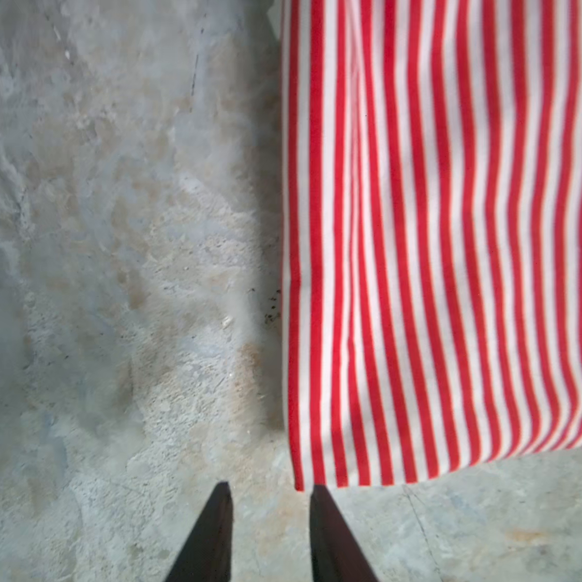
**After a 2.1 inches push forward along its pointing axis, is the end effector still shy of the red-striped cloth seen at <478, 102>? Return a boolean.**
true

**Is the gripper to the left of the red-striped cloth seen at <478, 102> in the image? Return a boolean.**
true

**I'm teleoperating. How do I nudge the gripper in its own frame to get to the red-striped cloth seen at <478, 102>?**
3.8 inches to the right, 3.6 inches up, 4.5 inches forward

